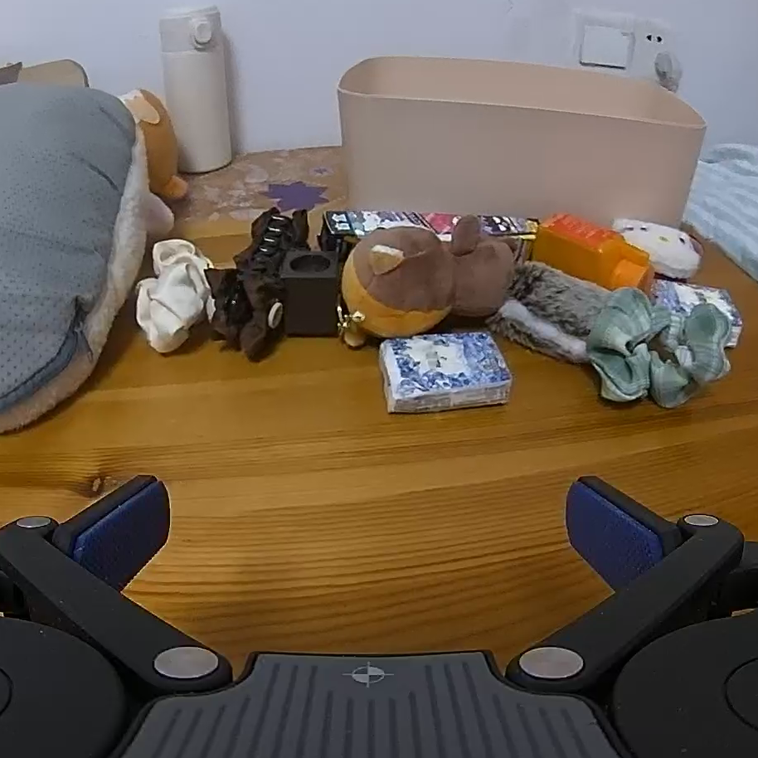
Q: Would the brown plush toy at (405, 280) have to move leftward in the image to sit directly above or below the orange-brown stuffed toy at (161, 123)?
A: Yes.
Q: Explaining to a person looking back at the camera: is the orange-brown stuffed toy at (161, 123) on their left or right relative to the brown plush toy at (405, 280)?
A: Right.
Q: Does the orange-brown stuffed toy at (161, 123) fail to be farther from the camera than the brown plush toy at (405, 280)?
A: No.
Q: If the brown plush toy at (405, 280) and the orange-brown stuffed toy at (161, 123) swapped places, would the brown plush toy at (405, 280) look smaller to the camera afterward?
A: Yes.
